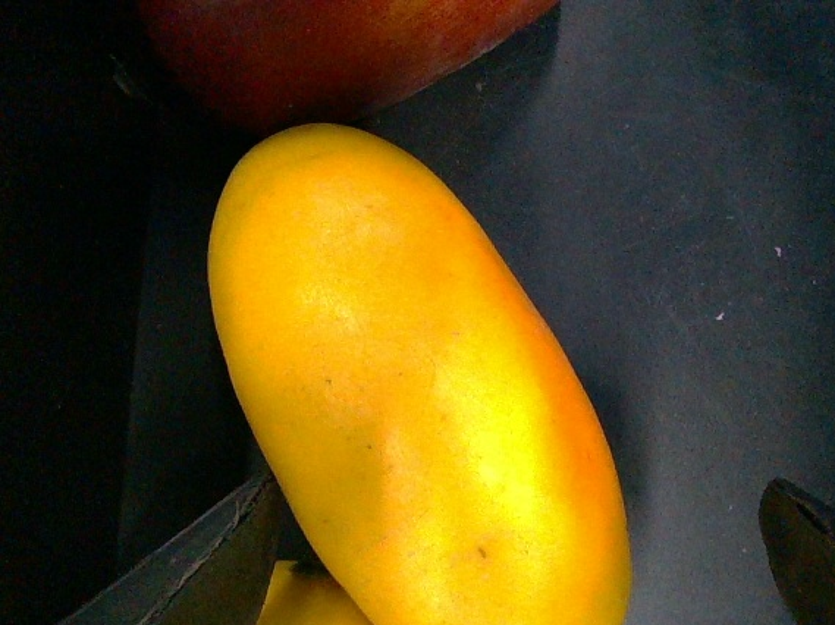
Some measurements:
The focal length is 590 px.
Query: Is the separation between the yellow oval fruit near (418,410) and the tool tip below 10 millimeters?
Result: nope
